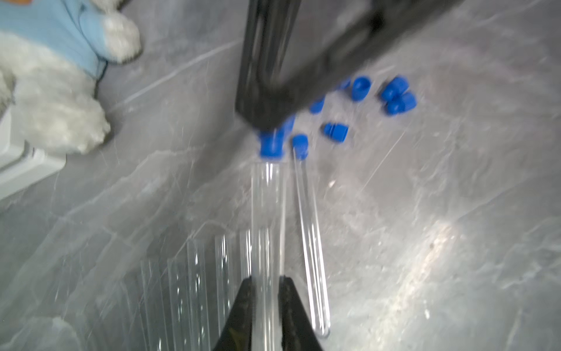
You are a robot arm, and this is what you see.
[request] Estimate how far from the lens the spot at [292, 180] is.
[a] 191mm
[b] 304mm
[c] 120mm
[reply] [a]
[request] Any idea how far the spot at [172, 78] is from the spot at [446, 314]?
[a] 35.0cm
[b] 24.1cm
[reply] [a]
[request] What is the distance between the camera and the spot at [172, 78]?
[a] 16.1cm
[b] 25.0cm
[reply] [b]
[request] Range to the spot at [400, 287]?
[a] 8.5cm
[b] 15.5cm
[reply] [b]
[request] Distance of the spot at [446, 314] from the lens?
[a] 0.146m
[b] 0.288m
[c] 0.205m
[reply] [a]
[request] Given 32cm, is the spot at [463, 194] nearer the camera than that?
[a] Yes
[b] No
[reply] [a]
